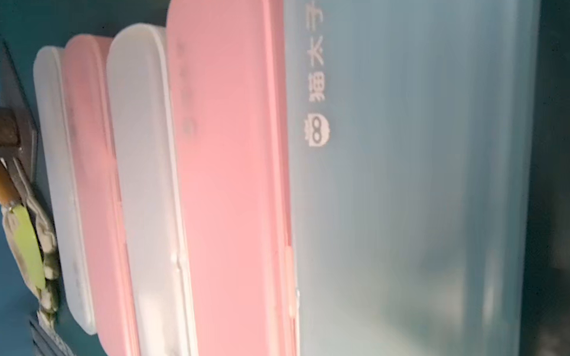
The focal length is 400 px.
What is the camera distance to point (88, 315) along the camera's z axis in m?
0.359

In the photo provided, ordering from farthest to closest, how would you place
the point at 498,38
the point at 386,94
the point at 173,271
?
the point at 173,271, the point at 386,94, the point at 498,38

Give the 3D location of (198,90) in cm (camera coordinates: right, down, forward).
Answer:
(-3.3, -3.3, 17.7)

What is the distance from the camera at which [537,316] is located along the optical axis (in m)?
0.091

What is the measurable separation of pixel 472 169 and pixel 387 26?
40 mm

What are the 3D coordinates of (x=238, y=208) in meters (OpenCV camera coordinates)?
(-0.017, 0.011, 0.164)

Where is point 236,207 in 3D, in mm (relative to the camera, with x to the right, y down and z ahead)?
(-17, 11, 165)

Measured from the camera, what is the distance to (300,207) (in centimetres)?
13.3

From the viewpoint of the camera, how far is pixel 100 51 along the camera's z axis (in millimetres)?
269

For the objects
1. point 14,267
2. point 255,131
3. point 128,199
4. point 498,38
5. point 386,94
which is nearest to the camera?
point 498,38

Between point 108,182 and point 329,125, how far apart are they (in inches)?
8.04

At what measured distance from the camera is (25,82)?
50.2 cm

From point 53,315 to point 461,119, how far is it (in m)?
0.580

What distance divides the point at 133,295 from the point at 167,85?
0.485 ft

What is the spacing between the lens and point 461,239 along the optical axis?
86mm

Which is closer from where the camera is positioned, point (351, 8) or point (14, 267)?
point (351, 8)

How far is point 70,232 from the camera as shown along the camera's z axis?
1.199ft

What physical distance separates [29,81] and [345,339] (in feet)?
1.573

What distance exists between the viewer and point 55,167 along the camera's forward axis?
0.369m

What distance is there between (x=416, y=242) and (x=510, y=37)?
49 mm

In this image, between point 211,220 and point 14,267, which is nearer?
point 211,220

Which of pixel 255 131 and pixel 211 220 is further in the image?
pixel 211 220

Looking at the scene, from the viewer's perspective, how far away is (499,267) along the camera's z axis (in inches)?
3.23
